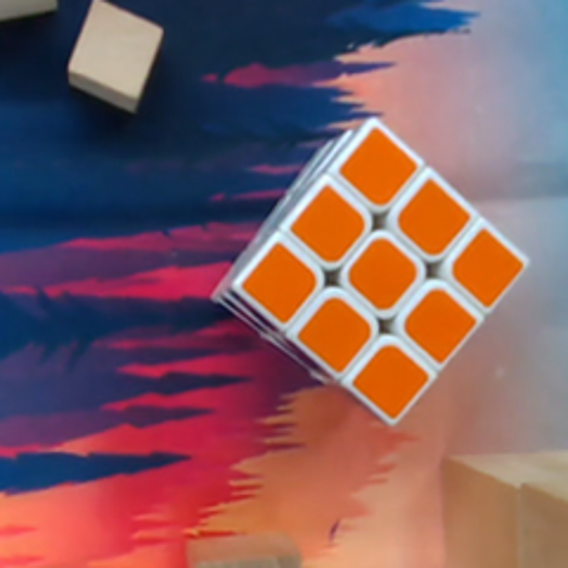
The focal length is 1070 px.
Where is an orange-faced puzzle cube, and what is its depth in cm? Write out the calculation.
Pixel: (377, 270)
Edges: (300, 361), (445, 181)
Size in the image = √((445 - 300)² + (361 - 181)²) = 231 px
Real size ≈ 5.7 cm
Distance = focal length · real size / size in the image = 1070 · 5.7 / 231 = 26.4 cm
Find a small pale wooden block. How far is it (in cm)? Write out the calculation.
Pixel: (112, 57)
Edges: (99, 97), (130, 16)
Size in the image = √((130 - 99)² + (97 - 16)²) = 87 px
Real size ≈ 2.3 cm
Distance = focal length · real size / size in the image = 1070 · 2.3 / 87 = 28.3 cm
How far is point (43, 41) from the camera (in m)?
0.300
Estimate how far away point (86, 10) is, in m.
0.302
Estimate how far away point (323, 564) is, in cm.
32.6
